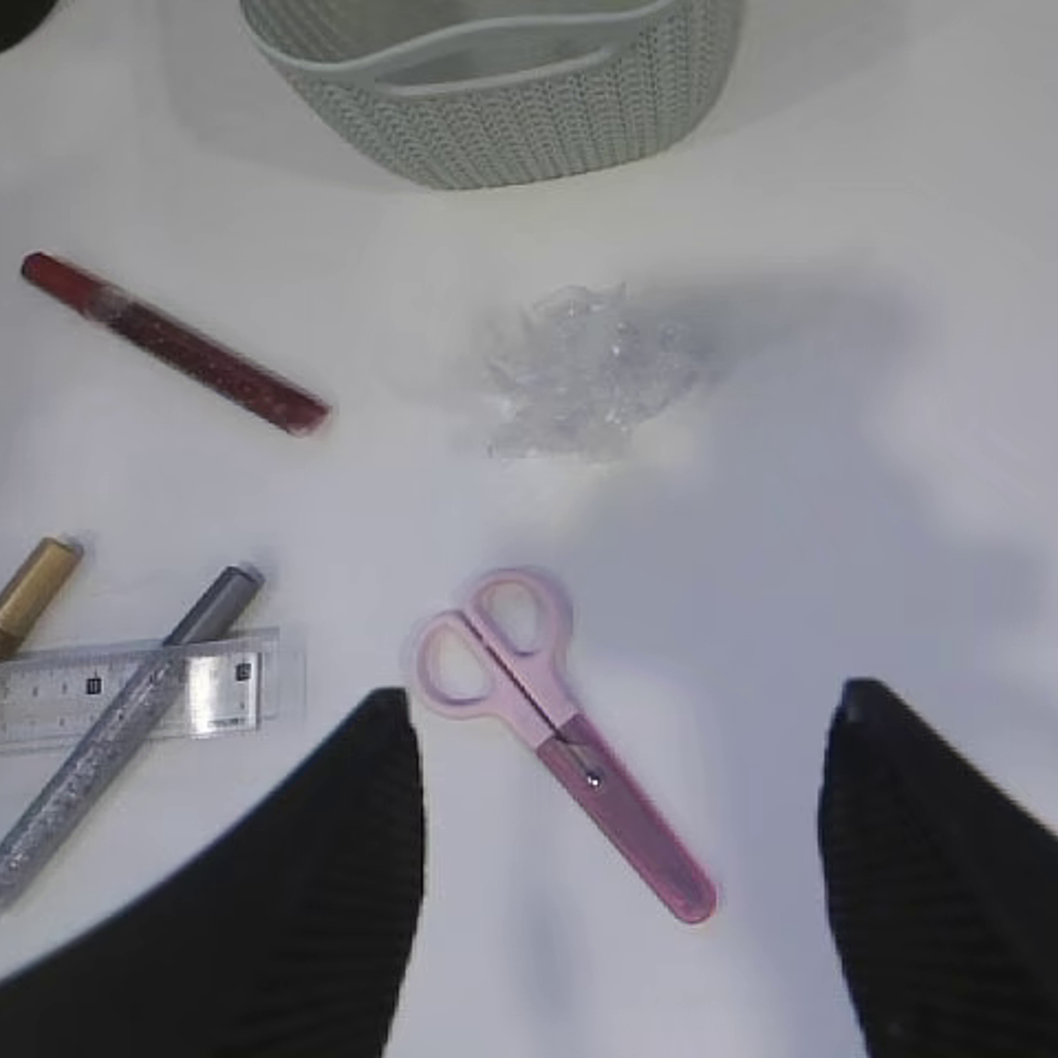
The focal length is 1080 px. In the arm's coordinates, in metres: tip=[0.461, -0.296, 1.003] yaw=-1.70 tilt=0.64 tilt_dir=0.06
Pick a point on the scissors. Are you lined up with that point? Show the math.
Scissors: at (525, 693)
Spot straight below the gripper: (702, 707)
Error right in the image ≈ -0.056 m
Error up in the image ≈ 0.005 m
Image right, in the arm's axes = (cos(yaw), sin(yaw)) = (cos(-1.70), sin(-1.70)) = (-0.129, -0.992)
Image up, in the arm's axes = (-sin(yaw), cos(yaw)) = (0.992, -0.129)
Move = error right · image right + error up · image up = -0.056 · (-0.129, -0.992) + 0.005 · (0.992, -0.129) = (0.012, 0.055) m
New position = tip + move = (0.461, -0.296) + (0.012, 0.055) = (0.473, -0.241) m
Length of the move = √(0.012² + 0.055²) = 0.056 m
Lined up (within 0.02 m)? 0.056 ≥ 0.02, so no
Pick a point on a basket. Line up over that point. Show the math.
Basket: at (461, 93)
Spot straight below the gripper: (702, 707)
Error right in the image ≈ -0.062 m
Error up in the image ≈ 0.176 m
Image right, in the arm's axes = (cos(yaw), sin(yaw)) = (cos(-1.70), sin(-1.70)) = (-0.129, -0.992)
Image up, in the arm's axes = (-sin(yaw), cos(yaw)) = (0.992, -0.129)
Move = error right · image right + error up · image up = -0.062 · (-0.129, -0.992) + 0.176 · (0.992, -0.129) = (0.183, 0.039) m
New position = tip + move = (0.461, -0.296) + (0.183, 0.039) = (0.644, -0.257) m
Length of the move = √(0.183² + 0.039²) = 0.187 m
Lined up already (within 0.02 m)? 0.187 ≥ 0.02, so no
